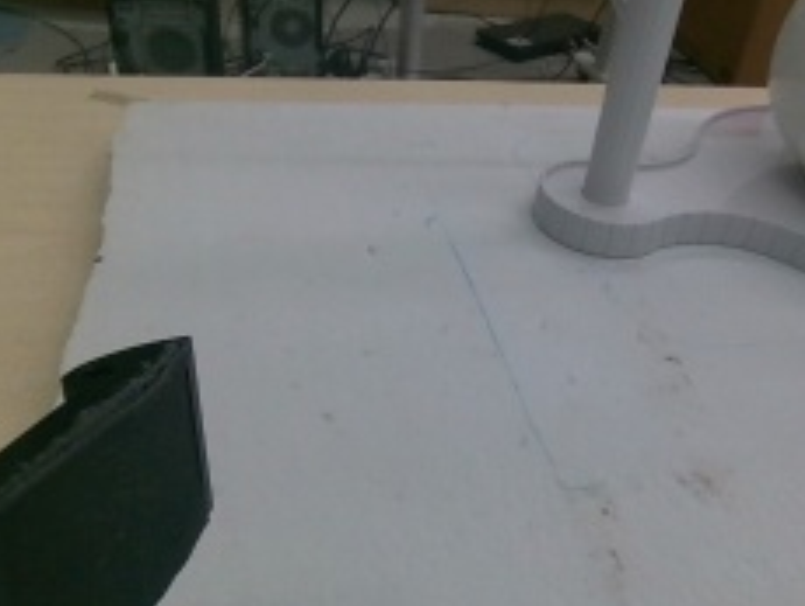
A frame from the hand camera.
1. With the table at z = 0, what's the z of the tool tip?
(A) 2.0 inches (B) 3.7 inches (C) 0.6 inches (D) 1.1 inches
(B) 3.7 inches
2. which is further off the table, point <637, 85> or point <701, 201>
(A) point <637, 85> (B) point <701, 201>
(A) point <637, 85>
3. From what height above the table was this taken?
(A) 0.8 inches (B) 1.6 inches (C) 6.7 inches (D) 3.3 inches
(C) 6.7 inches
